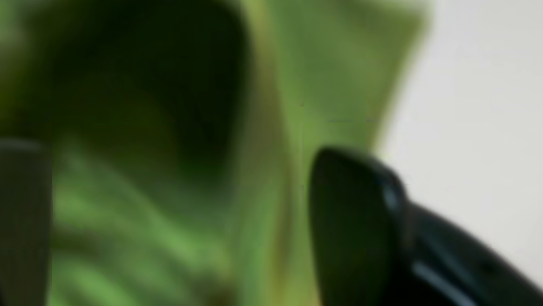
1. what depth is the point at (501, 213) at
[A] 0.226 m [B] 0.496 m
[A] 0.226 m
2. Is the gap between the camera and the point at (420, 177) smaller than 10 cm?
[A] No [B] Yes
[A] No
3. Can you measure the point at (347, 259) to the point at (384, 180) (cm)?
1.7 cm
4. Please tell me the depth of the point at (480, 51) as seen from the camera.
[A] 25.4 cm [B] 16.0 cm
[A] 25.4 cm
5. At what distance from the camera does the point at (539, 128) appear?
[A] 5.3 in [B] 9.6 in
[B] 9.6 in
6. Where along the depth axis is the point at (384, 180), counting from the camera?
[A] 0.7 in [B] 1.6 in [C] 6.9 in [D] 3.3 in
[D] 3.3 in
